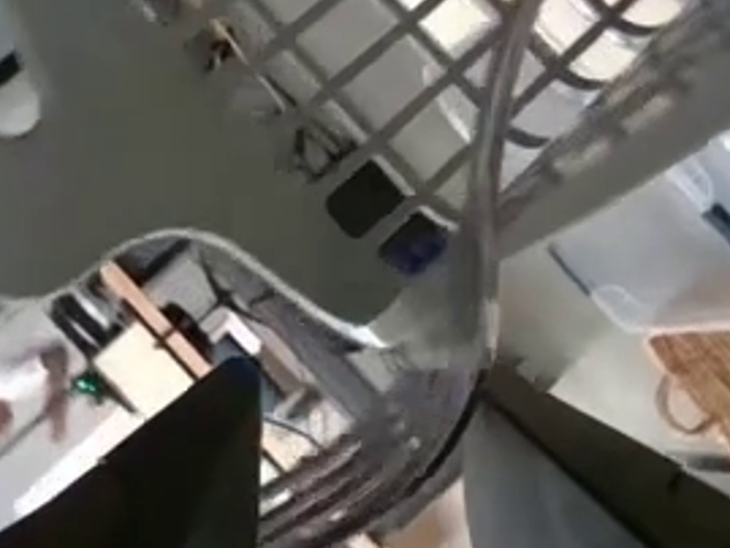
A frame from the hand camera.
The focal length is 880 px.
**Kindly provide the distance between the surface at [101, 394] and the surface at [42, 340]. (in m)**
Approx. 0.34 metres

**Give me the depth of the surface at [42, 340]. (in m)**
Approx. 3.13 metres

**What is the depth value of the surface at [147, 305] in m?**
Approx. 2.62 metres

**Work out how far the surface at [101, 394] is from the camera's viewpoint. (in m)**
Approx. 3.01 metres

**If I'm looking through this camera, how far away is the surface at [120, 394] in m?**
Approx. 2.68 metres

